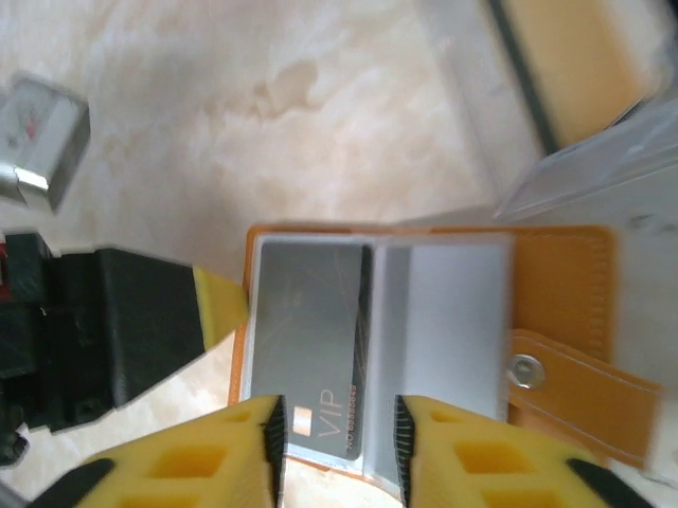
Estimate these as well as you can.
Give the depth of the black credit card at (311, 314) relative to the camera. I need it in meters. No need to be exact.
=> Estimated at 0.18 meters.
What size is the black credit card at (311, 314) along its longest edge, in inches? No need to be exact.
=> 3 inches, roughly.
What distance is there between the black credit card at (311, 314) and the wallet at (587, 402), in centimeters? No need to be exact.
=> I'd say 11 centimeters.
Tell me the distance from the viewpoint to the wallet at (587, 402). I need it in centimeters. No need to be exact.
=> Approximately 12 centimeters.
